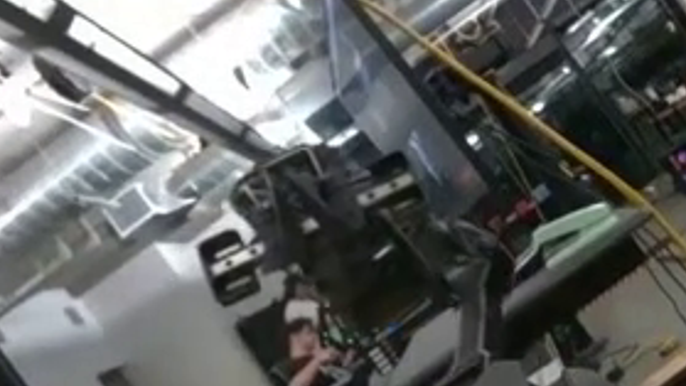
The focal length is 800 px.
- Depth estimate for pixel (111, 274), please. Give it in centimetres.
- Looks like 489 cm.
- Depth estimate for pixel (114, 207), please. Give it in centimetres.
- Looks like 483 cm.
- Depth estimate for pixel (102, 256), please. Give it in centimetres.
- Looks like 479 cm.
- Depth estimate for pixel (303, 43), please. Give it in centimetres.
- Looks like 450 cm.
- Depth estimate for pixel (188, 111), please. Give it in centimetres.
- Looks like 385 cm.
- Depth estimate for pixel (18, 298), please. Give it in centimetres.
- Looks like 475 cm.
